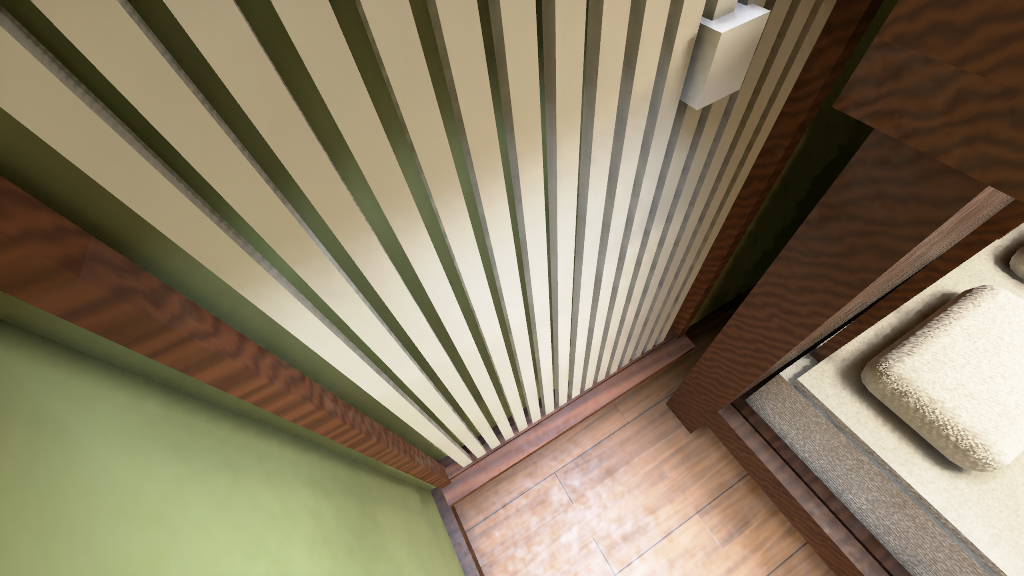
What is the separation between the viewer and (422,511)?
1395 mm

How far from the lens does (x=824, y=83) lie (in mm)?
703

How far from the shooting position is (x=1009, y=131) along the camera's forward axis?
1.488ft

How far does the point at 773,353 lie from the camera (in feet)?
3.45

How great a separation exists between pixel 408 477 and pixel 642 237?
1144mm

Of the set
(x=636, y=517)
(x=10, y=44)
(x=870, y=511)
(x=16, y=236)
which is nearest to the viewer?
(x=10, y=44)

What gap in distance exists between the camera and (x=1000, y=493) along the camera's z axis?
1004 mm

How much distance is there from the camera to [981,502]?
99.8cm

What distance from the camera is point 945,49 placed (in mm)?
467

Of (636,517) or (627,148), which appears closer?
(627,148)

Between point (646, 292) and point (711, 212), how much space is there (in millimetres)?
266

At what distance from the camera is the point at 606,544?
5.139 ft

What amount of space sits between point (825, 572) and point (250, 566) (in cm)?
189.9

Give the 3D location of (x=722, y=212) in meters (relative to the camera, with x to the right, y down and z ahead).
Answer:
(0.501, -0.180, 0.934)

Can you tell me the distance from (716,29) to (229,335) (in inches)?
27.50

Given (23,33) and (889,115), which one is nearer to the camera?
(23,33)

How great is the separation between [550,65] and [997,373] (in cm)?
147.8

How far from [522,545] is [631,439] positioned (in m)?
0.64

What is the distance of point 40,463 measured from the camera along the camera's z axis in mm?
353

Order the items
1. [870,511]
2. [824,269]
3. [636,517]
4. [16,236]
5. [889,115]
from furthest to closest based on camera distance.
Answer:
[636,517] → [870,511] → [824,269] → [889,115] → [16,236]

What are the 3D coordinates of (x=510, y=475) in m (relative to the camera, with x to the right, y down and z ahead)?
(-0.007, 0.832, 1.739)

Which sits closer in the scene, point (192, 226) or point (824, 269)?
point (192, 226)

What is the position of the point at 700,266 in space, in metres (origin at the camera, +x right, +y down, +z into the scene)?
(0.547, -0.062, 1.137)
